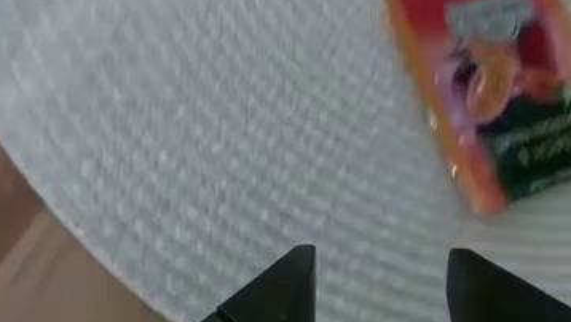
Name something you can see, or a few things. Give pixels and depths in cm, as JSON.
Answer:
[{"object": "packets", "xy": [511, 83], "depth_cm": 16.4}]

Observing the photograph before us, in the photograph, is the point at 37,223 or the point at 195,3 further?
the point at 195,3

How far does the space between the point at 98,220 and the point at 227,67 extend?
55 mm

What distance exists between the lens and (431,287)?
0.14m

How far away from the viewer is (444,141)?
0.16 metres

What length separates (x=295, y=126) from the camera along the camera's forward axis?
15.1cm

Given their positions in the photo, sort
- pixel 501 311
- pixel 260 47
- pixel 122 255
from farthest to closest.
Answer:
pixel 260 47, pixel 122 255, pixel 501 311

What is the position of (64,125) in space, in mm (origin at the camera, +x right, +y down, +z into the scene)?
(-57, -9, 142)

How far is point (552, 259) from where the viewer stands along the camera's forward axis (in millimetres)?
151

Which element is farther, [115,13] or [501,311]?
[115,13]

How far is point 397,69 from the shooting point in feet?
0.53

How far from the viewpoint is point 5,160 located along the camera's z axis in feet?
0.45

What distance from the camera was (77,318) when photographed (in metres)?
0.13

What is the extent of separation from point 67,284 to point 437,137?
11.0cm

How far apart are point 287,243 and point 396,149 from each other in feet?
0.14

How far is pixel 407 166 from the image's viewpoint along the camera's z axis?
15.2cm

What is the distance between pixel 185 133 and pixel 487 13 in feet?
0.35

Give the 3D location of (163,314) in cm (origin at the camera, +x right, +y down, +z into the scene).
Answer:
(-3.0, 3.8, 13.1)
